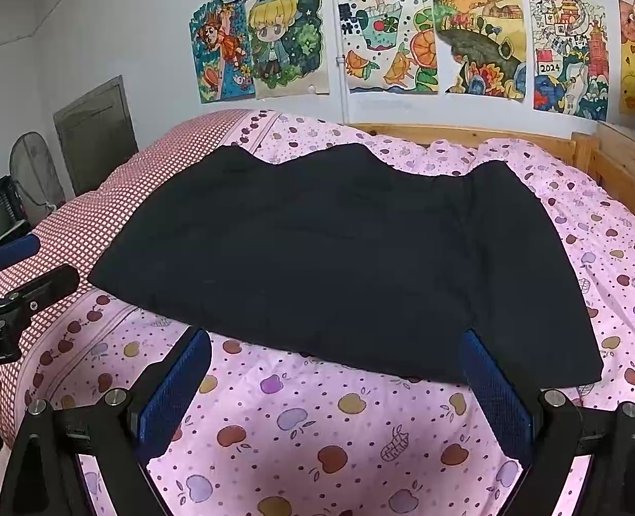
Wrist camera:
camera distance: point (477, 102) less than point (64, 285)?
No.
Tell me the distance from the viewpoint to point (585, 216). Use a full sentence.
Point (585, 216) is at a depth of 32.6 centimetres.
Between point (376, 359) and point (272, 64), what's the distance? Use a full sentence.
The estimated distance from point (272, 64) to point (376, 359) is 94.3 centimetres.
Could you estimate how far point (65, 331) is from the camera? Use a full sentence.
Seen from the camera, point (65, 331) lies at a depth of 25.9 centimetres.
